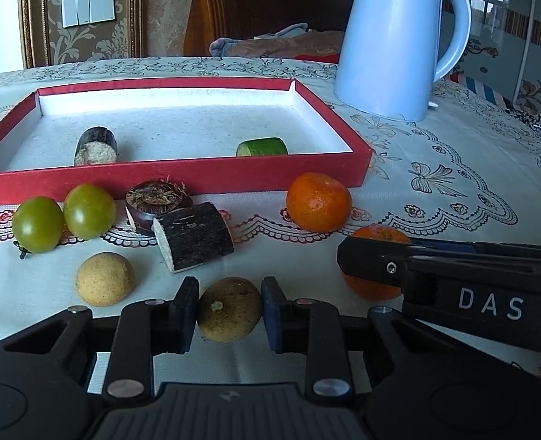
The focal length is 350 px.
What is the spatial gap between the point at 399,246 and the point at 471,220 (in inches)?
6.91

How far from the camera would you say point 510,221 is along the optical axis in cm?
27.6

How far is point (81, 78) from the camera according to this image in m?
0.46

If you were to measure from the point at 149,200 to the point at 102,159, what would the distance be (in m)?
0.07

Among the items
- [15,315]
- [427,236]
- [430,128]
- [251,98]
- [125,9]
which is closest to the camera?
[15,315]

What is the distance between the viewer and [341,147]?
0.31 metres

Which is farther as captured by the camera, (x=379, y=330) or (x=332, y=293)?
(x=332, y=293)

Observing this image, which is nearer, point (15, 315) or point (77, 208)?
point (15, 315)

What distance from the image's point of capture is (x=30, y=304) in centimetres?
15.1

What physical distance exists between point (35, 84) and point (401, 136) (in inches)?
21.21

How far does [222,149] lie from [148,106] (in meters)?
0.13

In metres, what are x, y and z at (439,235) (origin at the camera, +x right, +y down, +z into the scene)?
(0.130, 0.013, 0.248)

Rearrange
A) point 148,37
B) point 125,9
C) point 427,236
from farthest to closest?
point 148,37, point 125,9, point 427,236

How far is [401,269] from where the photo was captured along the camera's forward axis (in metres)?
0.13

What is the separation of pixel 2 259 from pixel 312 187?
8.02 inches

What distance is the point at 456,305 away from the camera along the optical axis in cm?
8.7

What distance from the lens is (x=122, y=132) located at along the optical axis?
316 millimetres

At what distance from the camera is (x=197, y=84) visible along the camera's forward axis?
1.220 feet

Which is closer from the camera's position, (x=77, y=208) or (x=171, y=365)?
(x=171, y=365)

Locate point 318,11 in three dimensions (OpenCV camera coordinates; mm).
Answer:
(305, -1176, 1739)

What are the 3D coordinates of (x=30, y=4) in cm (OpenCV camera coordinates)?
(-59.2, -54.5, 60.4)

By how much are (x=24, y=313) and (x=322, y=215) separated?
183 mm

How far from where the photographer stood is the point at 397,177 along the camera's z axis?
313mm
